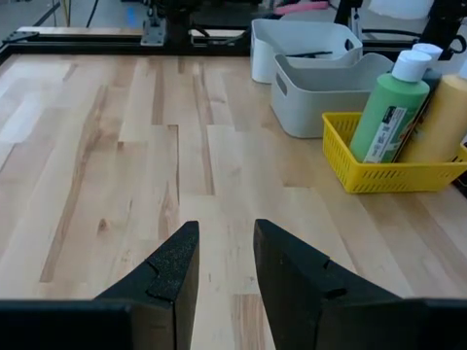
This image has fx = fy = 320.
Prompt: Where does the green bottle at x=400, y=93 sit, left or right, with respect to the gripper?
(A) right (B) left
Response: (A)

Prompt: Say how far the tool tip is from the yellow bottle at x=464, y=91.
(A) 34.2 cm (B) 23.3 cm (C) 73.4 cm (D) 50.1 cm
Response: (A)

Prompt: Moving forward 39 cm along where it's aimed, does the hand stay short of the green bottle at x=400, y=93?
(A) Yes (B) No
Response: (B)

